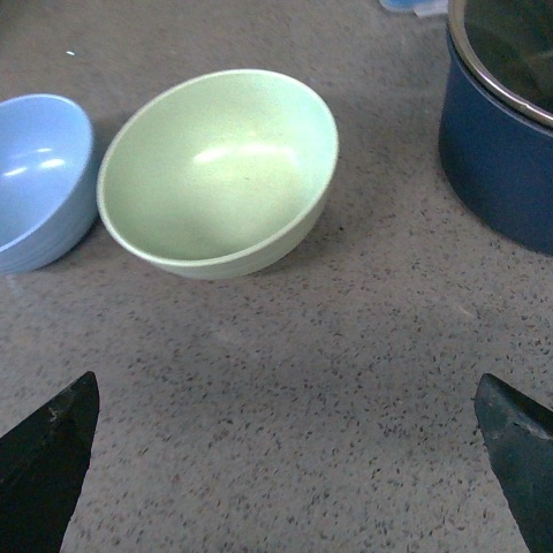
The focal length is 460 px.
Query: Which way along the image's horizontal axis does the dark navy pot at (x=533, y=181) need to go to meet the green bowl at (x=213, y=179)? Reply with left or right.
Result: Left.
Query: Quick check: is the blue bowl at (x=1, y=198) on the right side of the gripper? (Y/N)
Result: N.
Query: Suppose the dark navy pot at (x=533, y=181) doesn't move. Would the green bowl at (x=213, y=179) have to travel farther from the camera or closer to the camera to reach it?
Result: Closer.
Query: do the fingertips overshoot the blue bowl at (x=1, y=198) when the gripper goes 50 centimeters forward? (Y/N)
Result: Y.
